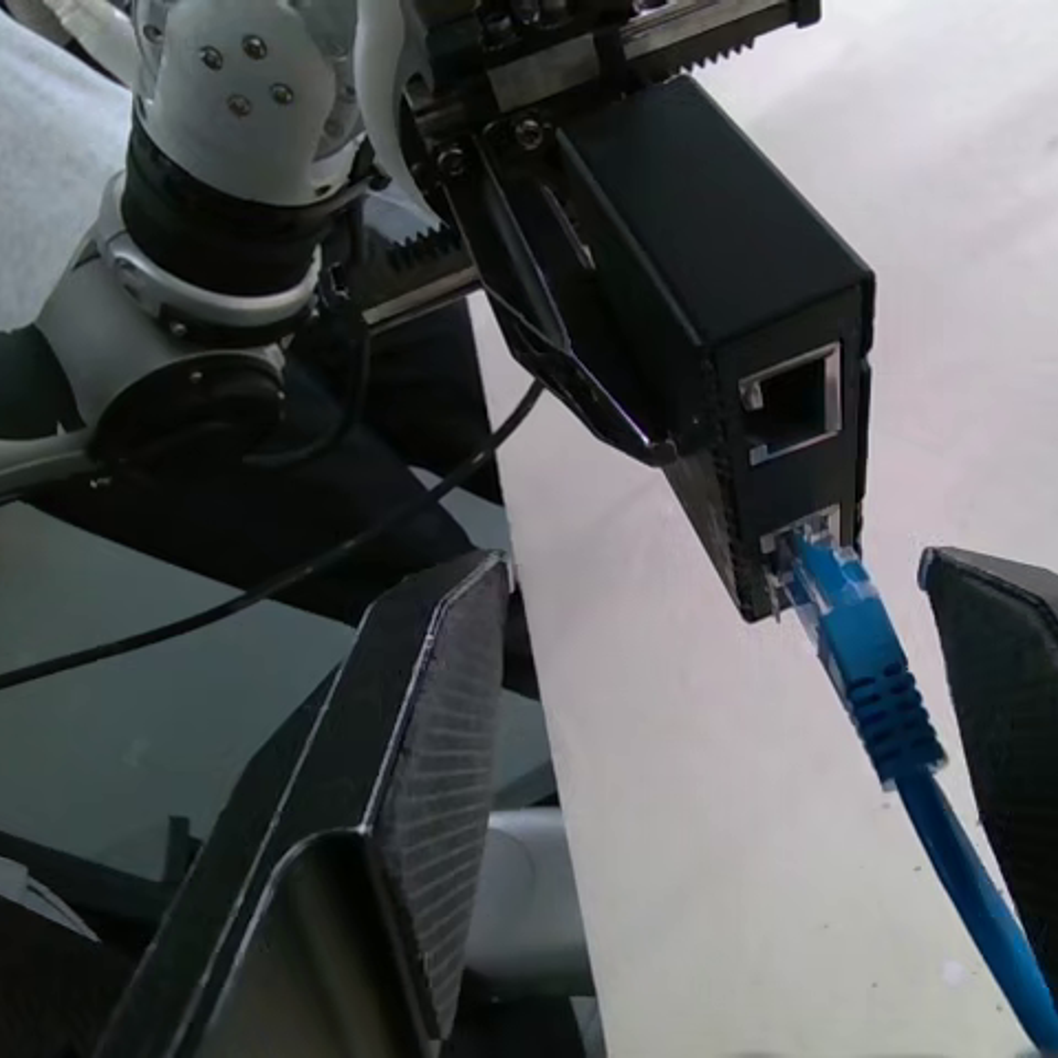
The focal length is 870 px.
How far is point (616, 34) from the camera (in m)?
0.124
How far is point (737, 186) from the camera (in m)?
0.103
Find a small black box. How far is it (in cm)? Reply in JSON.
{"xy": [737, 296], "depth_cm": 9.4}
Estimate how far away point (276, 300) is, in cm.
24.7
